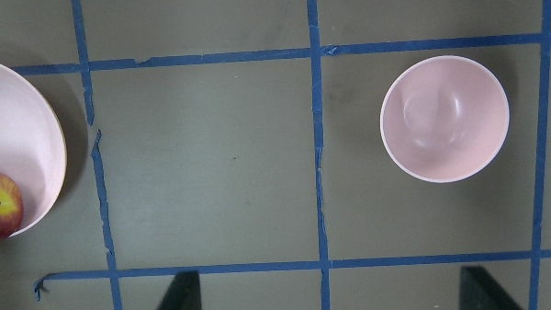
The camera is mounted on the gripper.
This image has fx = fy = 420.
Along the approach axis only, how far from the fingertips to the apple? Measure in millimeters. -> 300 mm
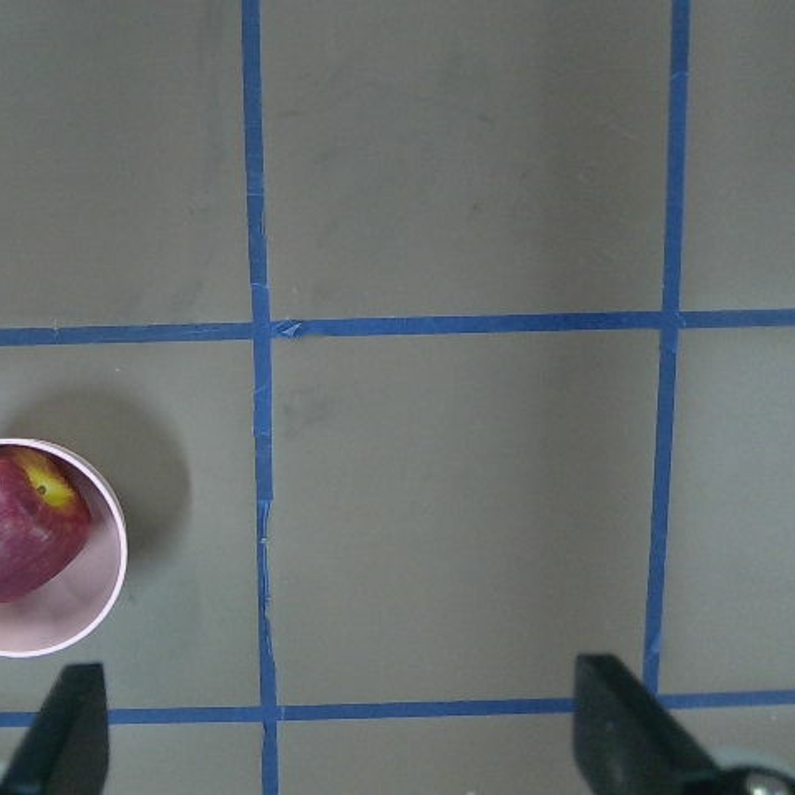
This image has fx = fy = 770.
Along the approach axis only, how far from the fingertips to the apple? Measure in millimeters. -> 235 mm
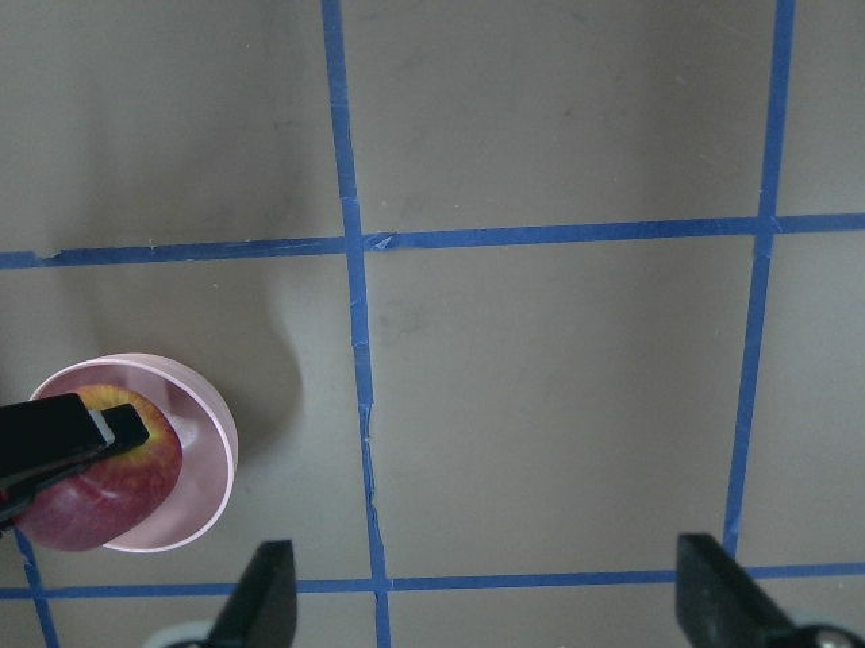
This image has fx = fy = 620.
Along the approach axis only, how far from the fingertips to the apple? Measure in millimeters. -> 135 mm
